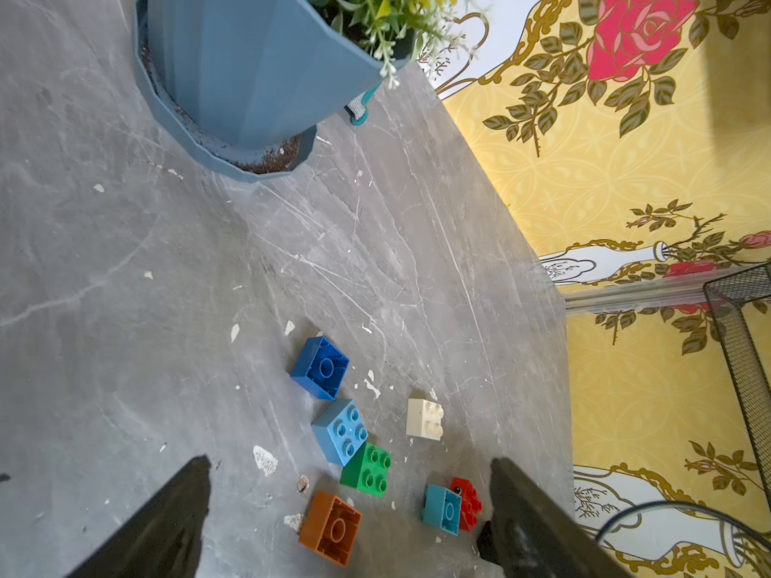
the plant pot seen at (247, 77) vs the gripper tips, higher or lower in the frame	higher
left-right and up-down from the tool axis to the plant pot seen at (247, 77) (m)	0.05 left, 0.10 up
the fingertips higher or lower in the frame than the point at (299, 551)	higher
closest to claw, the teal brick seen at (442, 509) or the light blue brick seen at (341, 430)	light blue brick
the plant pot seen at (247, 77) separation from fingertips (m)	0.17
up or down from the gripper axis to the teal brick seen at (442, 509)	down
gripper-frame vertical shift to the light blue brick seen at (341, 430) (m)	0.11 down
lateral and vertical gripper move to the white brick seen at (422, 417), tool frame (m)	0.07 right, 0.15 down
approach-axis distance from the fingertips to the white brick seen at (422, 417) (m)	0.16
